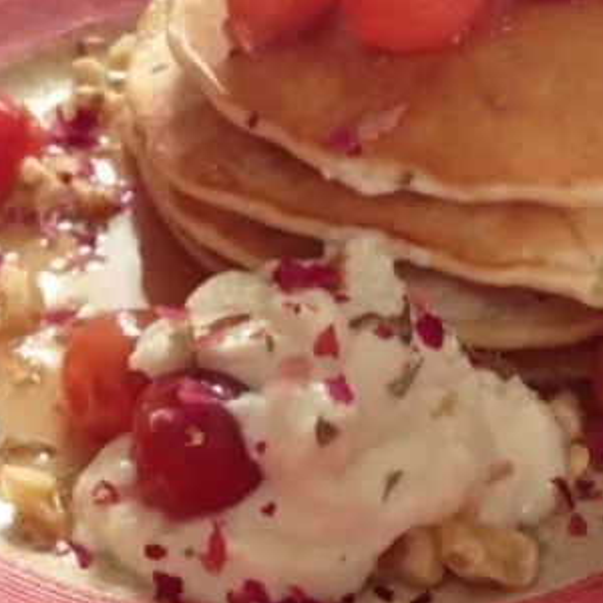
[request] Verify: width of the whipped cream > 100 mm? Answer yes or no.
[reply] no
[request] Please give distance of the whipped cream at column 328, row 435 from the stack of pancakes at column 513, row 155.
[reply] About 52 mm.
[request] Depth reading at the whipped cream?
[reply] It's roughly 326 mm from the lens.
